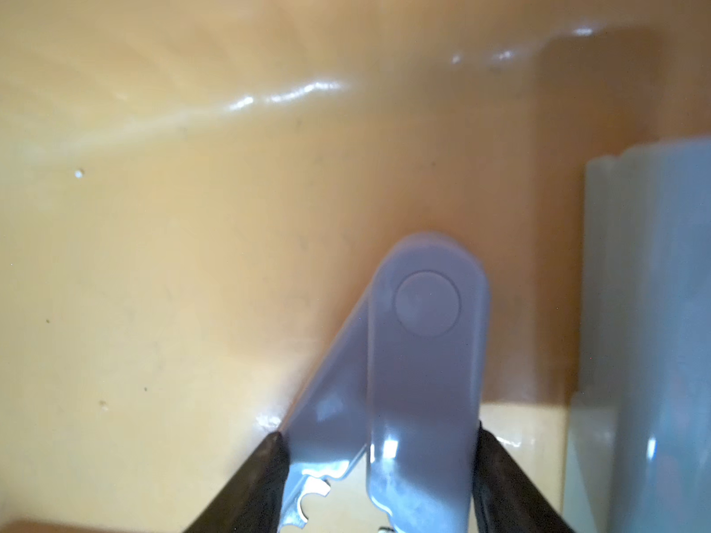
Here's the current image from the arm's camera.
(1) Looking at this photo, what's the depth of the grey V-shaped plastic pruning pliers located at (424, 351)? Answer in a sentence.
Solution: The picture puts the grey V-shaped plastic pruning pliers located at (424, 351) at a depth of 71 millimeters.
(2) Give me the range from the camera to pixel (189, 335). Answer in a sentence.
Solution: As far as I can tell, pixel (189, 335) is 124 millimeters from the camera.
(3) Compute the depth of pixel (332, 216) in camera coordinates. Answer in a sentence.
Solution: From the lens, pixel (332, 216) is about 101 millimeters away.
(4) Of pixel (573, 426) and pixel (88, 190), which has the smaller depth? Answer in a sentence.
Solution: Of pixel (573, 426) and pixel (88, 190), the one in front from the camera's view is pixel (573, 426).
